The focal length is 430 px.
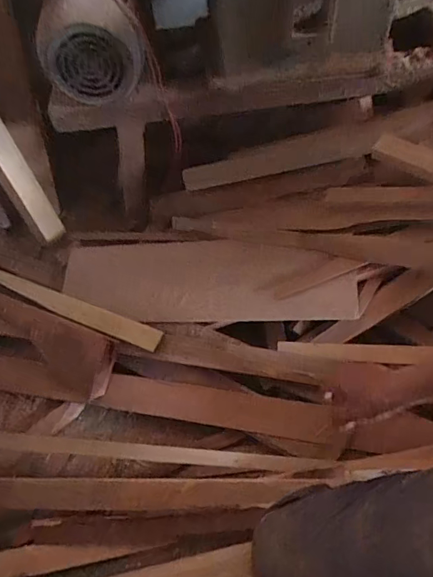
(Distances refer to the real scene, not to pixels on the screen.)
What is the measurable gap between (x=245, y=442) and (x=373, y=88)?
0.683 meters

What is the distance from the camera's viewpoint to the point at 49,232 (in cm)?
99.2

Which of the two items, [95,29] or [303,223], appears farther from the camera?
[303,223]

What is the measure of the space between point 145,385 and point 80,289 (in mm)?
245

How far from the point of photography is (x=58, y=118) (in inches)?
31.99

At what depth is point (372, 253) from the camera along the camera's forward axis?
766mm

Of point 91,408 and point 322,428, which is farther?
point 91,408

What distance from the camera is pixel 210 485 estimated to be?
2.138 feet

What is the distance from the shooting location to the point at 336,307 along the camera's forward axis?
0.751 m

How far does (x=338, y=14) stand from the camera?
0.880 meters

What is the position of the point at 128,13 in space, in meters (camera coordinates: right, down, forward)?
(-0.145, -0.455, 0.702)

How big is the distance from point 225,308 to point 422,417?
36.6 centimetres

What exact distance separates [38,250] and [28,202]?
112 millimetres

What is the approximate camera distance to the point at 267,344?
787 mm

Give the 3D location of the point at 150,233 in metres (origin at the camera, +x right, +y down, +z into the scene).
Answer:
(-0.147, -0.124, 0.961)

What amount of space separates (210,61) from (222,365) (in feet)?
2.203

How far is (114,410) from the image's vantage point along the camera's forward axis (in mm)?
781

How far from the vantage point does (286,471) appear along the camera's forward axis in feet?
2.157

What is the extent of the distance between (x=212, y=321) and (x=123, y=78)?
1.508 ft

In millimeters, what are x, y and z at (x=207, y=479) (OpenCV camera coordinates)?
(-13, 286, 655)

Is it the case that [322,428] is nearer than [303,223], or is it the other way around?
[322,428]
